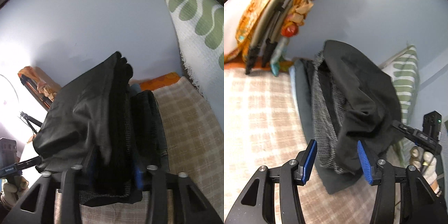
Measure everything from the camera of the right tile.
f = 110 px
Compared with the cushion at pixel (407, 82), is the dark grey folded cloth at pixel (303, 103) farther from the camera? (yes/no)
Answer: no
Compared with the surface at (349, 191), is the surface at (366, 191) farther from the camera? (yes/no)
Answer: yes
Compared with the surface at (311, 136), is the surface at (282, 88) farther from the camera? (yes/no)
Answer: yes
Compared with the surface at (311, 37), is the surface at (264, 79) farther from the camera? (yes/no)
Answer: no
